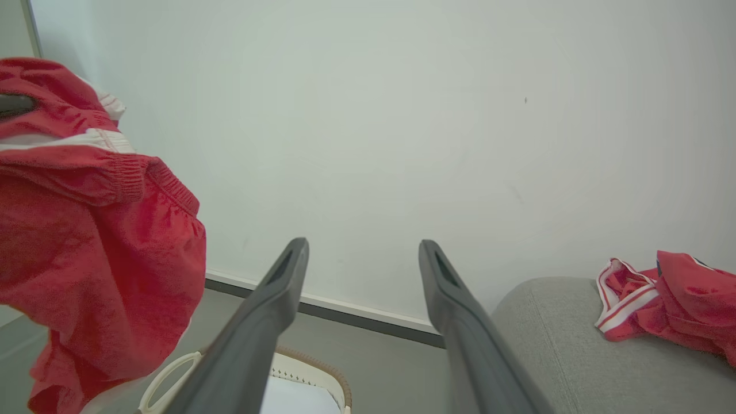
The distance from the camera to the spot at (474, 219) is 577mm.
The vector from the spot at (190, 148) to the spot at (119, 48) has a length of 287mm.
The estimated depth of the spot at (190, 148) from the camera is 701mm.
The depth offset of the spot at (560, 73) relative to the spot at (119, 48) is -199mm.
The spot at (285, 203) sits 688mm from the camera.
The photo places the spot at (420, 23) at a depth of 471mm.
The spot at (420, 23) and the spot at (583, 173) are 393mm apart.
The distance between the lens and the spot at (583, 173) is 490mm.
